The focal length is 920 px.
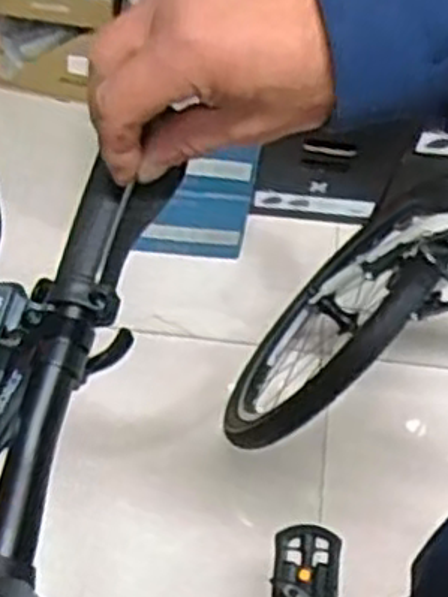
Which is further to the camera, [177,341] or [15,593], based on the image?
[177,341]

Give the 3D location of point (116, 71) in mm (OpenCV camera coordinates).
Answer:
(-49, -100, 422)

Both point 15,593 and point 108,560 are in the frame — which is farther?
point 108,560

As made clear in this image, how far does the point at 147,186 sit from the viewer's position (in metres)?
0.472

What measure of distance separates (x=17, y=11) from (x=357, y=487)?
99.1 cm

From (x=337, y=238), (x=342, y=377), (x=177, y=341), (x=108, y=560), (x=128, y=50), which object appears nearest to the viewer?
(x=128, y=50)

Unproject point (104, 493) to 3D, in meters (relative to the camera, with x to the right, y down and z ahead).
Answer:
(-0.185, 0.301, 1.398)

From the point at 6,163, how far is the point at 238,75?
1.487 metres

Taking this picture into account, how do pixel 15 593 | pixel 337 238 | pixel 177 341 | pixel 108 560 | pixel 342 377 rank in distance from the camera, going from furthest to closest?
pixel 337 238
pixel 177 341
pixel 108 560
pixel 342 377
pixel 15 593

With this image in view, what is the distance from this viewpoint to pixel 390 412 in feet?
5.163

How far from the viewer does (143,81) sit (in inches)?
15.80

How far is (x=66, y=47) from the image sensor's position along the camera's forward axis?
1.666 meters

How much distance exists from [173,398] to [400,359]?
391 millimetres

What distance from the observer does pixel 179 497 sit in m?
1.433

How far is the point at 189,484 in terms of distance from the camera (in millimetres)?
1450

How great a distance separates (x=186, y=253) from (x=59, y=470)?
0.456m

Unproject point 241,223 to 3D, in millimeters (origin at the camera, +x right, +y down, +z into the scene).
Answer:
(28, -124, 1594)

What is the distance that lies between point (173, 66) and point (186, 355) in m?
1.172

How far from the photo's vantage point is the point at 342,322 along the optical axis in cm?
136.5

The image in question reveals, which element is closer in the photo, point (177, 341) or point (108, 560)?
point (108, 560)

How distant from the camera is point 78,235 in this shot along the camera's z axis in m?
0.462

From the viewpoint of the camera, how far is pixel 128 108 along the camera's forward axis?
41.3 centimetres

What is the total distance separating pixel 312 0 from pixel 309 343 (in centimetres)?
116.9
